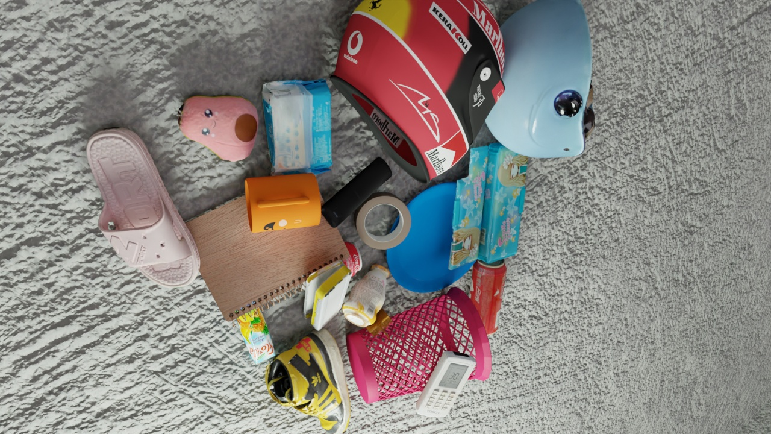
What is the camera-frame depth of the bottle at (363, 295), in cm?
97.2
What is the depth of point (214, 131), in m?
0.724
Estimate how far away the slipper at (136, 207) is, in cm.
72.8
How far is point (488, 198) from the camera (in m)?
1.003
